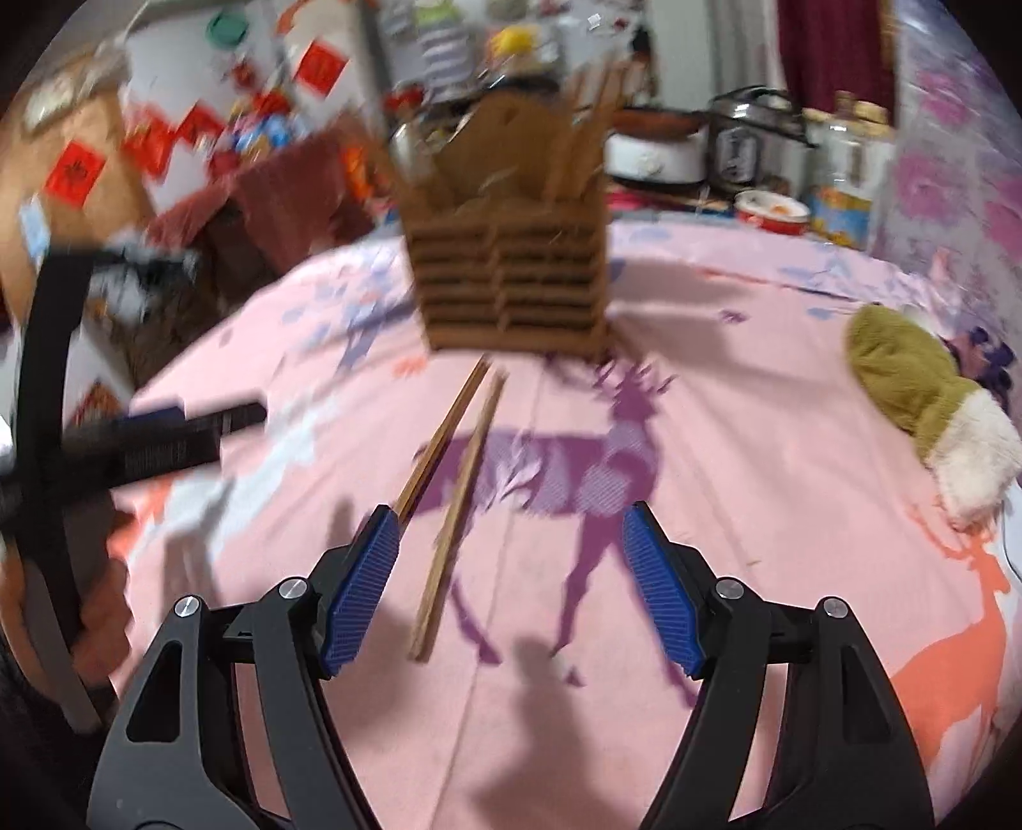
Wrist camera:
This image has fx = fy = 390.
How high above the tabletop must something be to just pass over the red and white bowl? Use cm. 5.5
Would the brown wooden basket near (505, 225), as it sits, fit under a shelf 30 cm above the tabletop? yes
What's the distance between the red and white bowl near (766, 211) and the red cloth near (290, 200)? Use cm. 184.3
